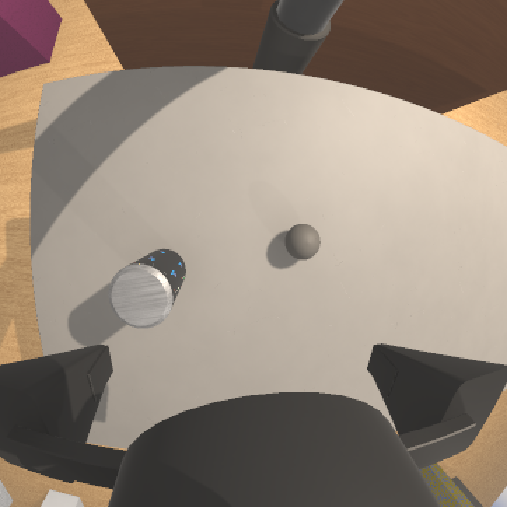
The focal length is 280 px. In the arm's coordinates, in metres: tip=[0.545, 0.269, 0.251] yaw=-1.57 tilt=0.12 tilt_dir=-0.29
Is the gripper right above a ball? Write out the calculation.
Ball: pixel (303, 241)
Where the gripper would land: (220, 264)
Error right in the image: about 0.089 m
Error up in the image: about 0.032 m
Image right, in the arm's axes = (cos(yaw), sin(yaw)) = (cos(-1.57), sin(-1.57)) = (0.001, -1.000)
Image up, in the arm's axes = (-sin(yaw), cos(yaw)) = (1.000, 0.001)
Move = error right * image right + error up * image up = 0.089 * (0.001, -1.000) + 0.032 * (1.000, 0.001) = (0.032, -0.089) m
Goal = tip + move = (0.545, 0.269) + (0.032, -0.089) = (0.577, 0.180) m
Length of the move = sqrt(0.032^2 + (-0.089)^2) = 0.095 m
Lined up (within 0.02 m)? 0.095 >= 0.02, so no
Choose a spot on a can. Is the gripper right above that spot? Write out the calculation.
Can: pixel (147, 289)
Where the gripper would land: (220, 264)
Error right in the image: about -0.061 m
Error up in the image: about 0.000 m
Image right, in the arm's axes = (cos(yaw), sin(yaw)) = (cos(-1.57), sin(-1.57)) = (0.001, -1.000)
Image up, in the arm's axes = (-sin(yaw), cos(yaw)) = (1.000, 0.001)
Move = error right * image right + error up * image up = -0.061 * (0.001, -1.000) + 0.000 * (1.000, 0.001) = (0.000, 0.061) m
Goal = tip + move = (0.545, 0.269) + (0.000, 0.061) = (0.545, 0.330) m
Length of the move = sqrt(0.000^2 + 0.061^2) = 0.061 m
Lined up (within 0.02 m)? 0.061 >= 0.02, so no
